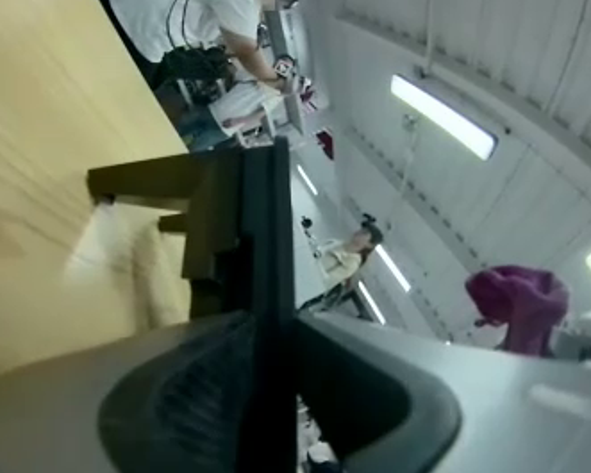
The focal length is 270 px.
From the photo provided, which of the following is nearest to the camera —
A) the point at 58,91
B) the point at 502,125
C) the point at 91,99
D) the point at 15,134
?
the point at 15,134

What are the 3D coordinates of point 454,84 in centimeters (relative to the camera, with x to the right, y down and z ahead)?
(134.3, -118.3, 185.0)

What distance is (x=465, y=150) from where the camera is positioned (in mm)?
2333

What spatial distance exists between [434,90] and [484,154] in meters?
0.953

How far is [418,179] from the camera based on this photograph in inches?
128.89

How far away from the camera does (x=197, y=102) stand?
2495 millimetres

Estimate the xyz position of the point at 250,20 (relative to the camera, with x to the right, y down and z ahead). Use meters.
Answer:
(-0.165, -0.861, 0.857)

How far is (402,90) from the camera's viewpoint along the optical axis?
7.163 feet

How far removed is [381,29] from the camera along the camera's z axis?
7.562 feet

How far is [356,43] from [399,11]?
2.963 feet

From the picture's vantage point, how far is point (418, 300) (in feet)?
15.333

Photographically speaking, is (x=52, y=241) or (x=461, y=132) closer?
(x=52, y=241)

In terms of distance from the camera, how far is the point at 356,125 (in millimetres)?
4040

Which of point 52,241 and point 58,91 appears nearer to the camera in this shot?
point 52,241

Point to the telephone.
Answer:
(231, 211)

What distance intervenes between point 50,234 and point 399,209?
4.310 metres

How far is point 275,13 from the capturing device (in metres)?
2.143

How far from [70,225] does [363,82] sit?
3850 millimetres
